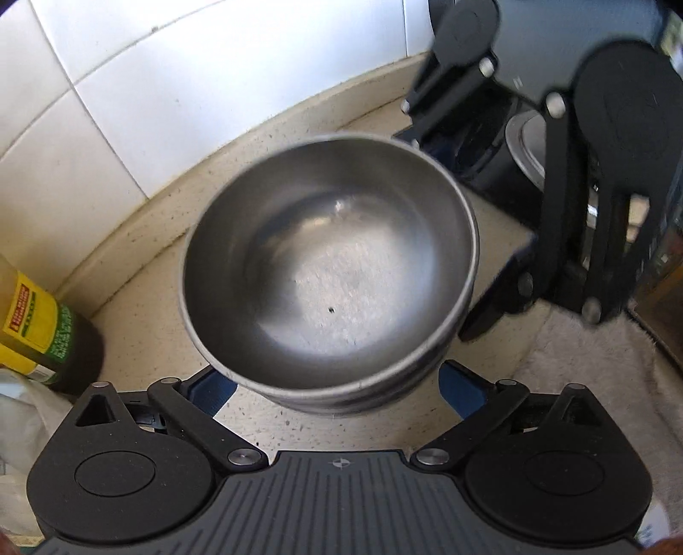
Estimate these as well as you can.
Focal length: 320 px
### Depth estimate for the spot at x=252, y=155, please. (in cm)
25.4 cm.

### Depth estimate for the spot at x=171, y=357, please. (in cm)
19.4 cm.

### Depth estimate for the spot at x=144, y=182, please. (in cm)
21.1 cm.

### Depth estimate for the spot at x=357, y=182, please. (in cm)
14.1 cm.

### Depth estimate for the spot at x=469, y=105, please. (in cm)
11.5 cm.

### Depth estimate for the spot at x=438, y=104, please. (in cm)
12.4 cm.

